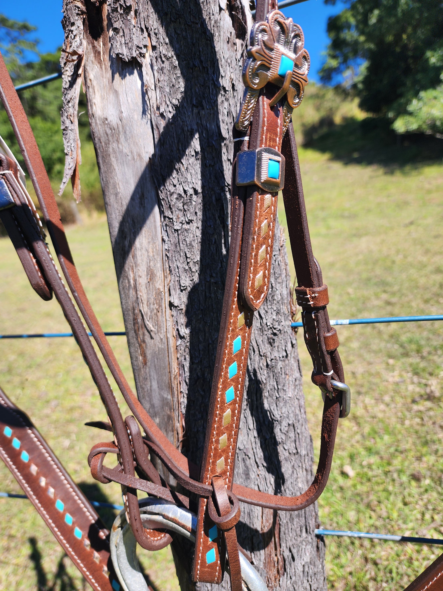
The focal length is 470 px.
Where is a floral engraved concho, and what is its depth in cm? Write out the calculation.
Pixel: (274, 65)
Edges: (245, 130), (284, 16)
Size in pixels = sqrt((284 - 245)^2 + (130 - 16)^2) = 120 px
Real size ≈ 8.8 cm
Distance from the camera = focal length * real size / size in pixels = 470 * 8.8 / 120 = 34.5 cm
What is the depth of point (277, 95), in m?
0.35
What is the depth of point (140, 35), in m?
0.38
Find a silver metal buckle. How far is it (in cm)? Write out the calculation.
Pixel: (345, 397)
Edges: (340, 382), (347, 415)
Size in pixels = sqrt((347 - 340)^2 + (415 - 382)^2) = 34 px
Real size ≈ 3.1 cm
Distance from the camera = focal length * real size / size in pixels = 470 * 3.1 / 34 = 42.9 cm
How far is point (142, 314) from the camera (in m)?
0.45
